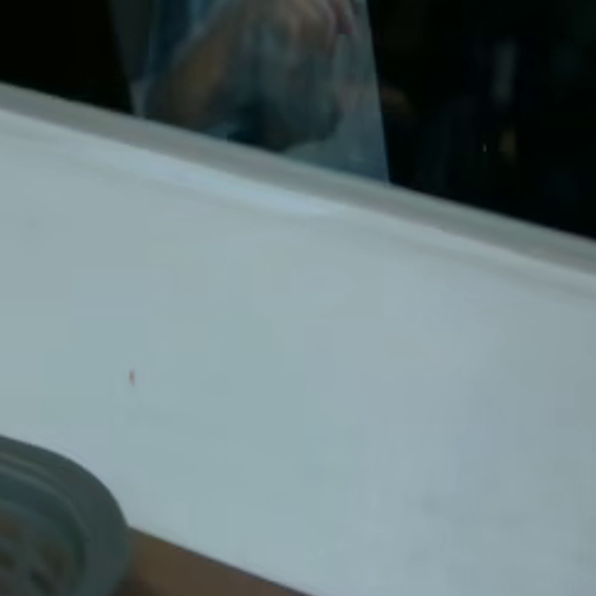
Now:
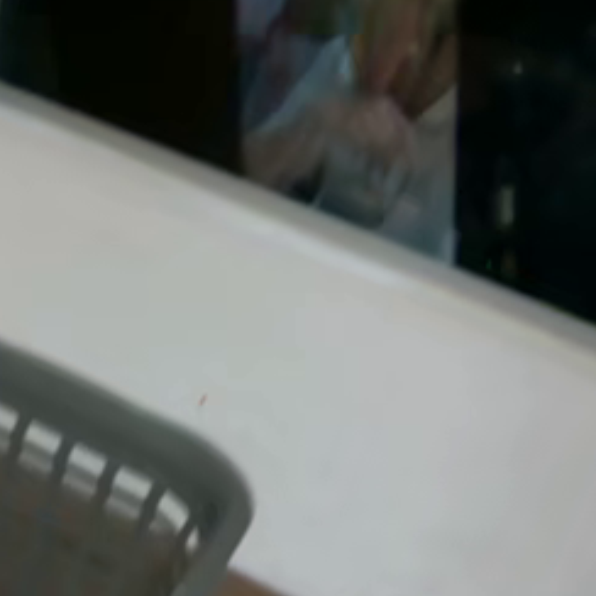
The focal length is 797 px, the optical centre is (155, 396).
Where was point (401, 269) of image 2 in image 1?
[330, 200]
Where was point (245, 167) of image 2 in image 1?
[134, 102]
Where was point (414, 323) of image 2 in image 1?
[353, 262]
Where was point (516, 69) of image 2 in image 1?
out of view
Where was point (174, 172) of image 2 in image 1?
[51, 119]
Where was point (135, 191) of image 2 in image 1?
[11, 149]
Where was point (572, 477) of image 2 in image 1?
[562, 419]
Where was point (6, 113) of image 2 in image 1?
out of view
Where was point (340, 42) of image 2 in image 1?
out of view
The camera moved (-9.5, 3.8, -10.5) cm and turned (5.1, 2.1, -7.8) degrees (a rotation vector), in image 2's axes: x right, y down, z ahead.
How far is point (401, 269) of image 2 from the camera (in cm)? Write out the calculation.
Match in image 1: (330, 200)
Lens distortion: small
Corrected for the turn = (330, 200) rotated by (-5.1, -2.1, 7.8) degrees = (317, 298)
Shift in x = 317 − 401 = -84 px
Pixels from centre = 317 − 155 = 162 px
Depth = (focal length × move right − pixels from centre × move ahead) ÷ shift = (797 × (-9.5) − 162 × (-10.5)) ÷ (-84) = (-7571.5 − (-1701)) ÷ (-84) = -5870.5 ÷ (-84) = 69.9 cm
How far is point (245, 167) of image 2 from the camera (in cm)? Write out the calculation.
Match in image 1: (134, 102)
Lens distortion: small
Corrected for the turn = (134, 102) rotated by (-5.1, -2.1, 7.8) degrees = (140, 178)
Shift in x = 140 − 245 = -105 px
Pixels from centre = 140 − 155 = -15 px
Depth = (focal length × move right − pixels from centre × move ahead) ÷ shift = (797 × (-9.5) − (-15) × (-10.5)) ÷ (-105) = (-7571.5 − 157.5) ÷ (-105) = -7729 ÷ (-105) = 73.6 cm
